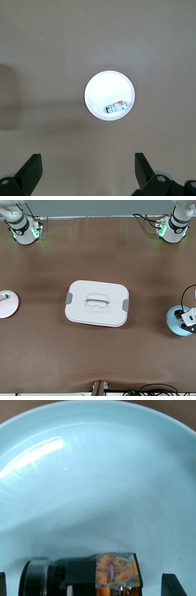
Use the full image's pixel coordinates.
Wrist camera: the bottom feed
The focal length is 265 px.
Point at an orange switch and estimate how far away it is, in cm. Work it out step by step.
Location: (81, 593)
Endpoints: (18, 594), (141, 591)
Size in pixels = √((141 − 18)² + (594 − 591)²) = 123 px
True size ≈ 6.6 cm
Distance from the camera = focal length × true size / size in pixels = 265 × 6.6 / 123 = 14.2 cm
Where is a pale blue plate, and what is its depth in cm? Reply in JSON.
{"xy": [84, 471], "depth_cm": 14.9}
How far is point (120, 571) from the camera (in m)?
0.146
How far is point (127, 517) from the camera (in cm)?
15.7
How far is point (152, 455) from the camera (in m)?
0.145
